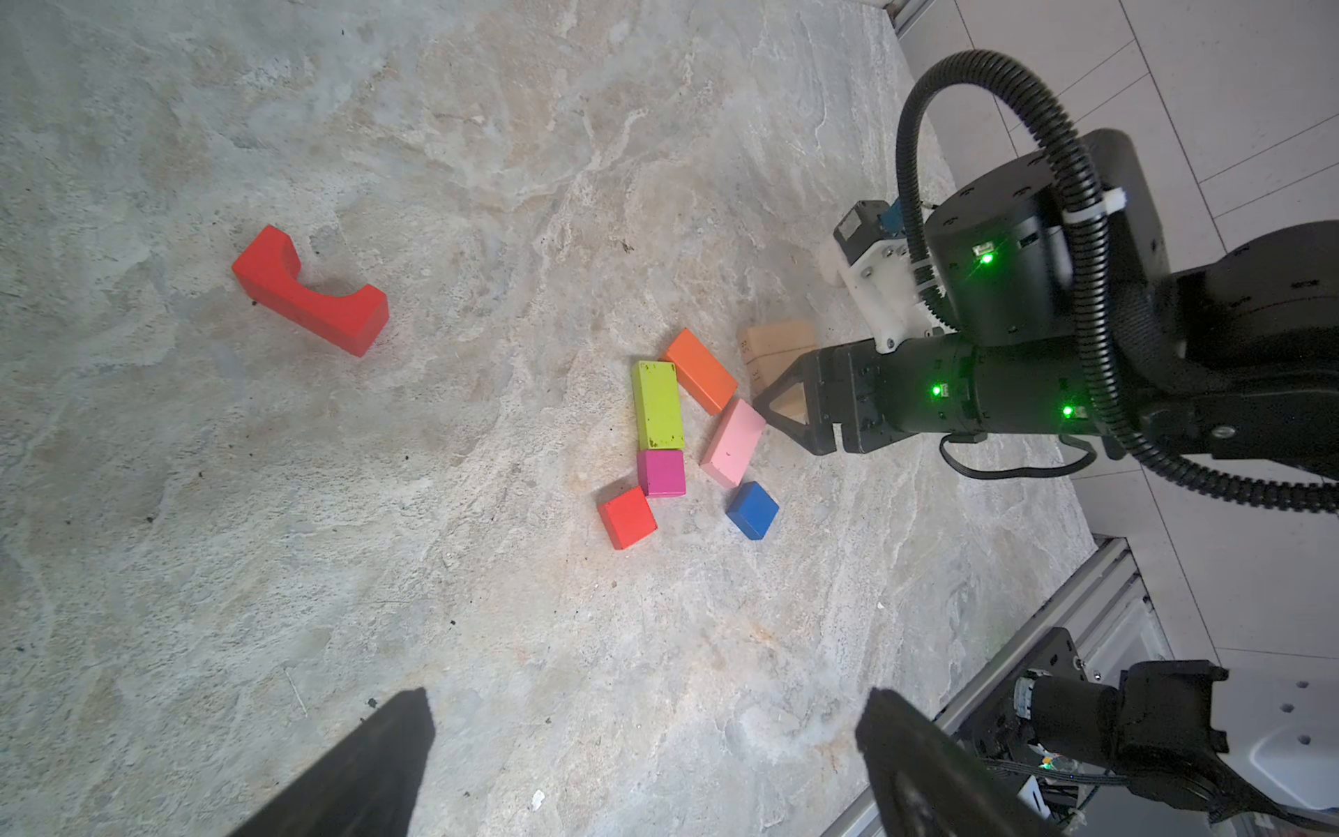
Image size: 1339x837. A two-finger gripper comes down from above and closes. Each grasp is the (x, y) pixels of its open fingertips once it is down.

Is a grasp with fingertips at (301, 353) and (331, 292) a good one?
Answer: Yes

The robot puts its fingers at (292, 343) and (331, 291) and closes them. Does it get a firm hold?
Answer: Yes

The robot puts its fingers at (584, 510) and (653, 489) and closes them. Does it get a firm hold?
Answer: No

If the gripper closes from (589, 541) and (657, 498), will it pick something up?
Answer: No

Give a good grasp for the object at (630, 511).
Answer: [[607, 463], [639, 575]]

